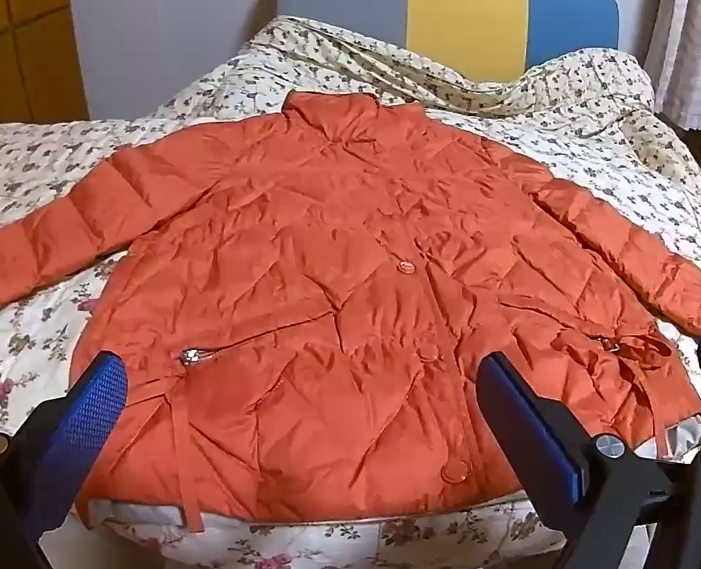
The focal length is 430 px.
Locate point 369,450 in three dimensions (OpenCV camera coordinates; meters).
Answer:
(0.013, 0.103, 0.249)

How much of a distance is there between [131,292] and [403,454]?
253 millimetres

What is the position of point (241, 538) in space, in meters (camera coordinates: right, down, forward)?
(-0.067, 0.173, 0.241)

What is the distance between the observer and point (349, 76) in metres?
1.09

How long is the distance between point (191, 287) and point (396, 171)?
29.7 cm

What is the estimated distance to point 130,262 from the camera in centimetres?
35.6

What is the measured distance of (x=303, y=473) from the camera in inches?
9.26

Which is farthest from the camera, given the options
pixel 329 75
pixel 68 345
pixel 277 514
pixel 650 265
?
pixel 329 75

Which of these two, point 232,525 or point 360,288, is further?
point 360,288

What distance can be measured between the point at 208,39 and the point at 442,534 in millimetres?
1631

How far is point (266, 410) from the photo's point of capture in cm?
26.2

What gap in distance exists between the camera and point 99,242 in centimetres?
36.7

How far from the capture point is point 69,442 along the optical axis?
0.252 feet

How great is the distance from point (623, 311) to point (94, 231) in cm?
53.2

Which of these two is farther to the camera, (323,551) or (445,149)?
(445,149)

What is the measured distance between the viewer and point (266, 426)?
0.26 metres

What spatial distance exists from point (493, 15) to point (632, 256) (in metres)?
0.95

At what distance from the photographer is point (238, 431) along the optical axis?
0.25 m

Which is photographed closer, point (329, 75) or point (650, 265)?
point (650, 265)

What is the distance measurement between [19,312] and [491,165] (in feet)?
1.94

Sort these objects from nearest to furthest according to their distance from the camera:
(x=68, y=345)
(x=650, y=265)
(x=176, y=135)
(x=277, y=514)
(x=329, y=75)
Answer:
1. (x=277, y=514)
2. (x=68, y=345)
3. (x=650, y=265)
4. (x=176, y=135)
5. (x=329, y=75)

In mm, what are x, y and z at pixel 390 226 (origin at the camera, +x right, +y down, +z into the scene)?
(41, -58, 427)

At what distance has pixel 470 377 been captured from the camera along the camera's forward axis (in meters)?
0.29
